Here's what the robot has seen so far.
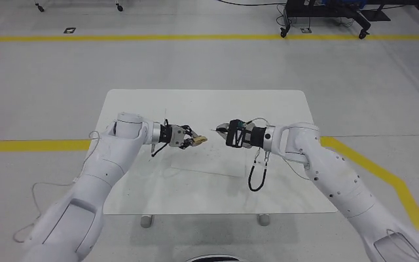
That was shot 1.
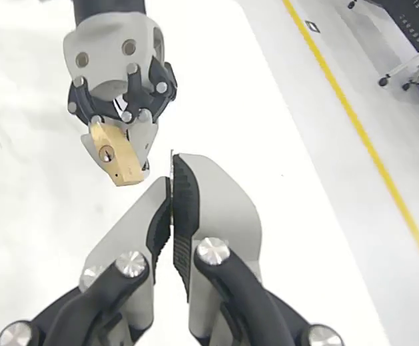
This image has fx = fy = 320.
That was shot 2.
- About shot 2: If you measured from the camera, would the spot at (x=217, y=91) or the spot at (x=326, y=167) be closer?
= spot at (x=217, y=91)
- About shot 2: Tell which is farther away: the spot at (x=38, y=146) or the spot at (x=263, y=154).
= spot at (x=263, y=154)
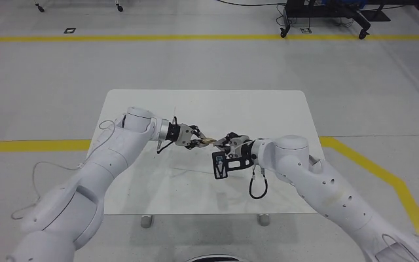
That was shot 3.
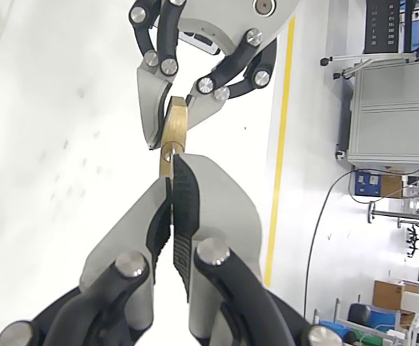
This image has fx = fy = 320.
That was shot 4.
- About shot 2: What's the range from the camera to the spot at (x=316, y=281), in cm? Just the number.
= 42
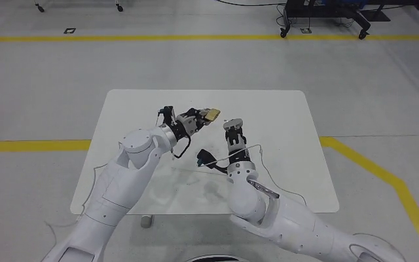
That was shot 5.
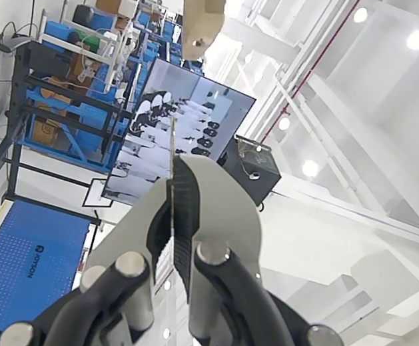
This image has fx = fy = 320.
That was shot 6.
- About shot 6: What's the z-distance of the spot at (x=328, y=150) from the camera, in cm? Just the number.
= 445
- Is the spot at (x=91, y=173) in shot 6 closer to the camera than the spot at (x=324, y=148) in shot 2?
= No.
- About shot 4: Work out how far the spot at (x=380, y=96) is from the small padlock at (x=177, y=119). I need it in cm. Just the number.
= 338
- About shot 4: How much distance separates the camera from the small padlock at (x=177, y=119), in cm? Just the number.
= 17
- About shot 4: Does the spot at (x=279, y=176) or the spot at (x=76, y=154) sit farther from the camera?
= spot at (x=279, y=176)
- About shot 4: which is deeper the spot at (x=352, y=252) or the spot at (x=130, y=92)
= spot at (x=352, y=252)
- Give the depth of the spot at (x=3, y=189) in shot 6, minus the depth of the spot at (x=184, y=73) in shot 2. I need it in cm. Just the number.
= 261
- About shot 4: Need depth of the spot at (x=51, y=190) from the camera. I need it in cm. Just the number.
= 26
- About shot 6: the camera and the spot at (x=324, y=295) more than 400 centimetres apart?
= Yes.
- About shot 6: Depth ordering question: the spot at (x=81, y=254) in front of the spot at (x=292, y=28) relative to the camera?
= Yes.
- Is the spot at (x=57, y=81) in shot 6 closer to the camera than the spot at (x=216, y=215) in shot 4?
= No.
